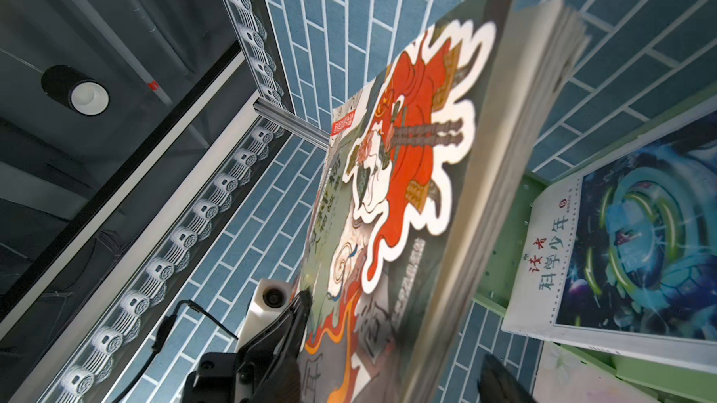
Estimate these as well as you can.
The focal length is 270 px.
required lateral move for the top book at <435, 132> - Right
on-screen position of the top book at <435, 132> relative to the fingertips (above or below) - Above
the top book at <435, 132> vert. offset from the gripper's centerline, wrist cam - 7 cm up
